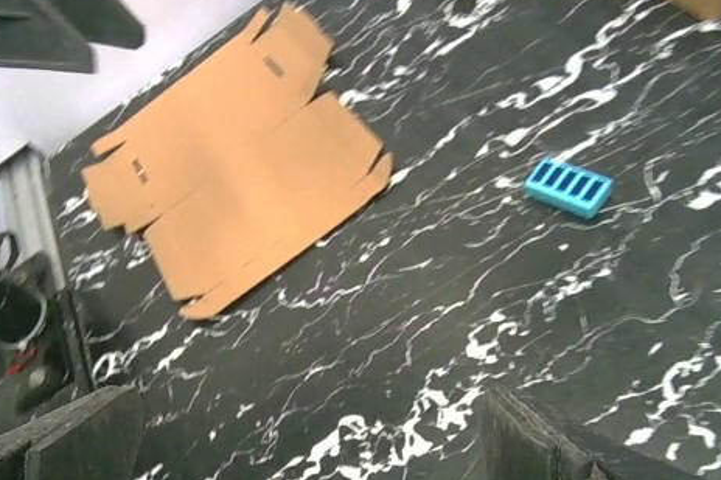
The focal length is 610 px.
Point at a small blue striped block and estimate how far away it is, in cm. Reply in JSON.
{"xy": [557, 184], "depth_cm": 46.9}
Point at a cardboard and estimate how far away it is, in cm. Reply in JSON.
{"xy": [235, 170], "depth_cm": 64.2}
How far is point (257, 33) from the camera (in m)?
0.736
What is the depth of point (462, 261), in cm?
48.9
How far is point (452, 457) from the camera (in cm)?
42.3
